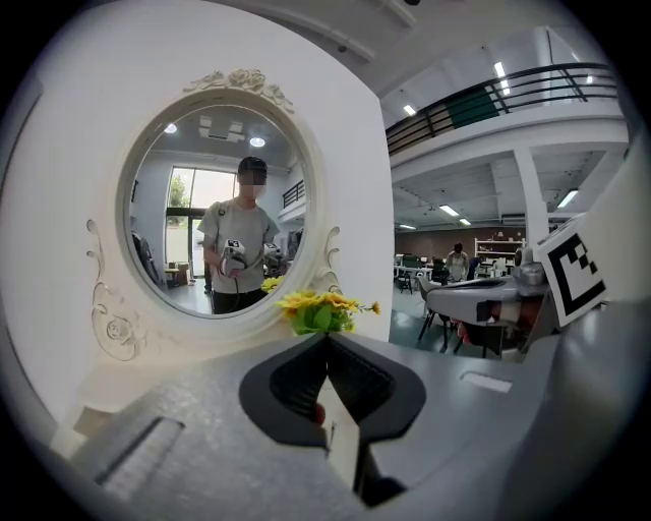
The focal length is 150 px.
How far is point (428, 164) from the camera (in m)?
1.940
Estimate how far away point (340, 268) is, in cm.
45.5
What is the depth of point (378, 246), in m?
0.591
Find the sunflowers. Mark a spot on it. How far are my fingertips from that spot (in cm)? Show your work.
Where the fingertips would meet: at (334, 328), depth ≈ 11.0 cm
Sunflowers: at (317, 308), depth ≈ 29.2 cm
Ahead = object depth - fingertip depth = 29.2 - 11.0 = 18.2 cm
Right of the fingertips ≈ -2.0 cm
Down from the fingertips ≈ 4.6 cm
Distance = √(ahead² + right² + down²) = √(18.2² + (-2.0)² + 4.6²) = 18.9 cm
